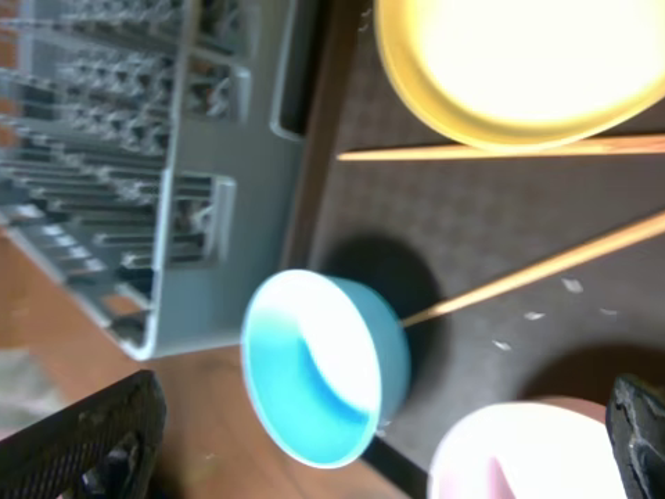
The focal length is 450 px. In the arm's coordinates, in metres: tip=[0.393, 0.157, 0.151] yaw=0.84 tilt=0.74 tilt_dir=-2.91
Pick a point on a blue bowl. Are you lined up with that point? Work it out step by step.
Blue bowl: pixel (326, 368)
Where the gripper would land, going straight down: (574, 310)
Error right in the image ≈ -0.168 m
Error up in the image ≈ -0.059 m
Image right, in the arm's axes = (cos(yaw), sin(yaw)) = (cos(0.84), sin(0.84)) = (0.667, 0.745)
Image up, in the arm's axes = (-sin(yaw), cos(yaw)) = (-0.745, 0.667)
Move = error right * image right + error up * image up = -0.168 * (0.667, 0.745) + (-0.059) * (-0.745, 0.667) = (-0.068, -0.165) m
Target = tip + move = (0.393, 0.157) + (-0.068, -0.165) = (0.325, -0.008) m
Distance to move = sqrt((-0.068)^2 + (-0.165)^2) = 0.178 m
Lined up (within 0.02 m)? 0.178 >= 0.02, so no
